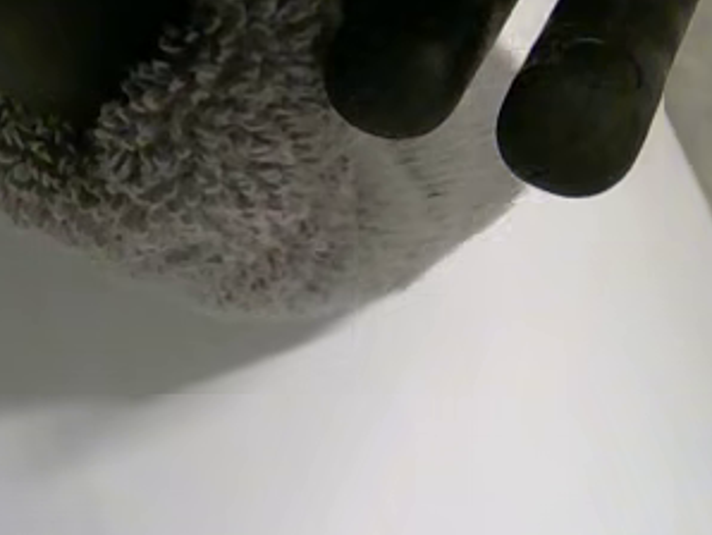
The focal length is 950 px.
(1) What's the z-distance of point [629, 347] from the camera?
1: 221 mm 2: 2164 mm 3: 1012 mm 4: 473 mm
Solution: 4: 473 mm
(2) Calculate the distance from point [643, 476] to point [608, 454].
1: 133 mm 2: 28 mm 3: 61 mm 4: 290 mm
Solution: 2: 28 mm
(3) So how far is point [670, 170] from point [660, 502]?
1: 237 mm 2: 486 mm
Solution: 1: 237 mm
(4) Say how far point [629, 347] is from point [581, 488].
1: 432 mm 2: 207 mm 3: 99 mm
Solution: 3: 99 mm
